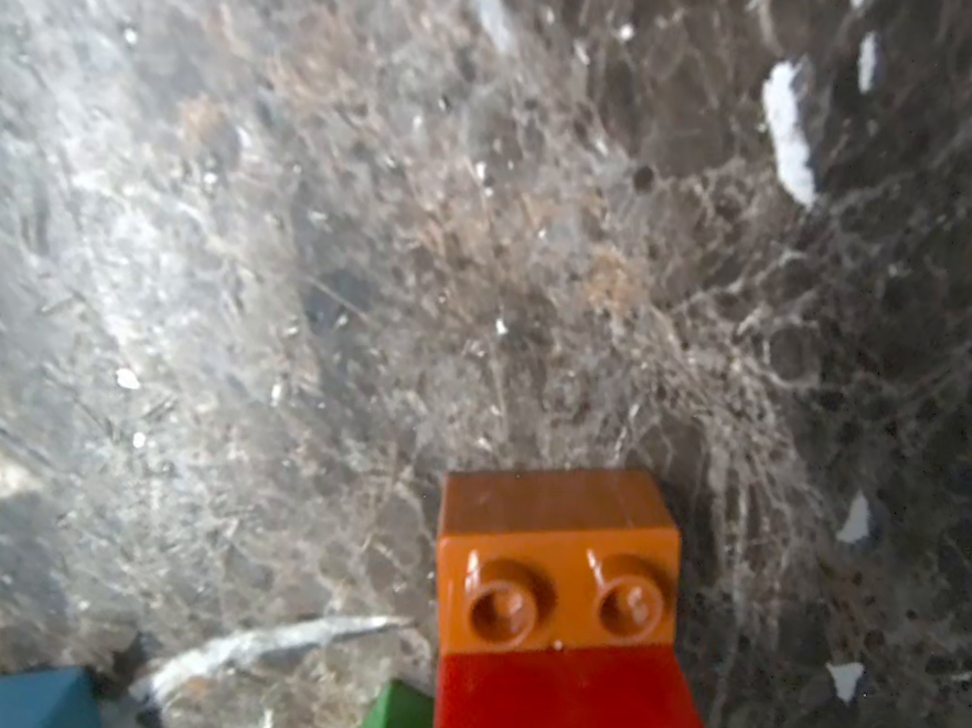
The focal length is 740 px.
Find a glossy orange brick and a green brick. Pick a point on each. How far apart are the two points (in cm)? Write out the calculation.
Glossy orange brick: pixel (556, 547), depth ≈ 9.6 cm
Green brick: pixel (402, 713), depth ≈ 11.6 cm
Gap in the image plane ≈ 3.7 cm
Depth gap = 11.6 - 9.6 = 2.0 cm
Distance = √(gap in the image plane² + depth gap²) = √(3.7² + 2.0²) = 4.2 cm
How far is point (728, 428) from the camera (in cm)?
11.5
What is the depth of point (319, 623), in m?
0.117
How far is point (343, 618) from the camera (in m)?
0.117
